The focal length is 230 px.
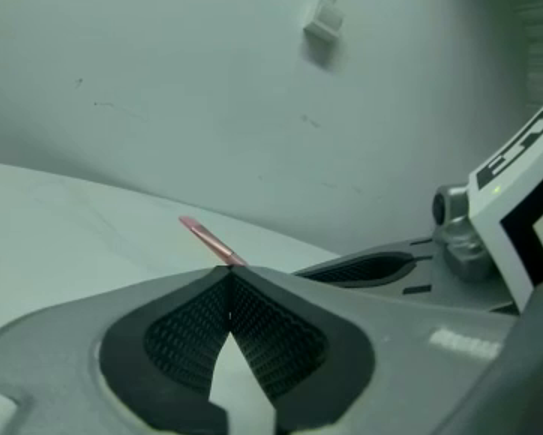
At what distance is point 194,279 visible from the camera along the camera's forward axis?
97 mm

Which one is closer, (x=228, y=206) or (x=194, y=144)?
(x=194, y=144)

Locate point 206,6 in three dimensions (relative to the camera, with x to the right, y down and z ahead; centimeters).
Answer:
(-13.7, -47.8, 35.8)

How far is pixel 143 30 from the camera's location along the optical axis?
1.104 feet

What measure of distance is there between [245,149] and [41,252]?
1.549ft

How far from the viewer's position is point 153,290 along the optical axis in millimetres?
80

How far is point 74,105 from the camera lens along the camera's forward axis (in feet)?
1.165

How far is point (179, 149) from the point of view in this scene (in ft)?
1.616

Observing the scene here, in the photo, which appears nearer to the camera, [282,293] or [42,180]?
[282,293]

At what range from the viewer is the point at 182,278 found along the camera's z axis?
97 millimetres

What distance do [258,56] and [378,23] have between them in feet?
1.434

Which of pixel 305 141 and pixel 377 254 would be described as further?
pixel 305 141

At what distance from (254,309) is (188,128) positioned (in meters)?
0.492

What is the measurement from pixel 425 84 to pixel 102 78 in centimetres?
104.2

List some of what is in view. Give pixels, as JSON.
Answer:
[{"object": "pink stick", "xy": [209, 234]}]

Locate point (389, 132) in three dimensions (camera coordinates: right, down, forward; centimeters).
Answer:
(40.7, -26.5, 70.2)

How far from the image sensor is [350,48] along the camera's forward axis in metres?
0.528

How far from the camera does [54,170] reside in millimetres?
399
